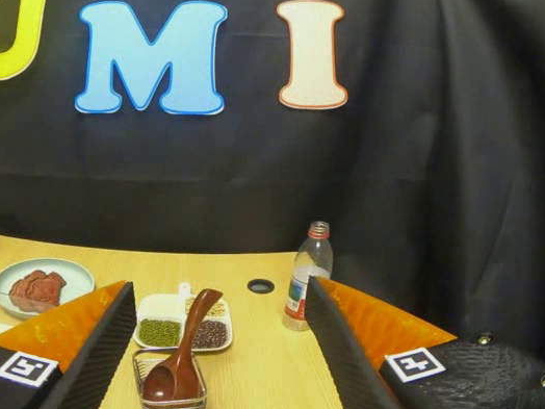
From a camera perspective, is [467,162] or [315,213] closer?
[467,162]

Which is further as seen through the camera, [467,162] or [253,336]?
[467,162]

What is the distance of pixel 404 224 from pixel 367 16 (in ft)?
2.013

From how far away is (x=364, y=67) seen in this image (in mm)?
761

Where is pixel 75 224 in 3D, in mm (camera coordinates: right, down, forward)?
(-489, 76, 743)

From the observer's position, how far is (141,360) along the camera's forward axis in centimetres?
42.4

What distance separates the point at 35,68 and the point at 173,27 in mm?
361

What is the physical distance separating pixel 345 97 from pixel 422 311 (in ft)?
2.156

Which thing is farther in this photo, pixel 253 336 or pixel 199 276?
pixel 199 276

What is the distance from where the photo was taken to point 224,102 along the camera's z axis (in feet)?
2.389

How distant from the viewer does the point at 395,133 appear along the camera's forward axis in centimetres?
78.0

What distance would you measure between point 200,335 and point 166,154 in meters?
0.465

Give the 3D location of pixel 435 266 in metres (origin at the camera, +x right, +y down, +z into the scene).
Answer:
(0.397, 0.186, 0.736)

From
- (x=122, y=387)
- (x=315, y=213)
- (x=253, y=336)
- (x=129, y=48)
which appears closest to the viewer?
(x=122, y=387)

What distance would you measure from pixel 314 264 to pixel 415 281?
45.7 centimetres

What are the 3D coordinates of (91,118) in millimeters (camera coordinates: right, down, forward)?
(-418, -216, 667)

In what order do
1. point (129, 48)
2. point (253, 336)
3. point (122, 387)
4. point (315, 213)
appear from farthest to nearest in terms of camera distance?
point (315, 213) → point (129, 48) → point (253, 336) → point (122, 387)

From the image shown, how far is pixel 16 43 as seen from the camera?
539 millimetres

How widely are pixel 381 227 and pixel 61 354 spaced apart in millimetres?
827

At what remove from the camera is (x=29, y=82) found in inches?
23.38

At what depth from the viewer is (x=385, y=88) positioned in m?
0.768

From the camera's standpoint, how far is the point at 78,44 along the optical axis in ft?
1.959

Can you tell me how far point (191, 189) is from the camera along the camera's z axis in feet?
2.556
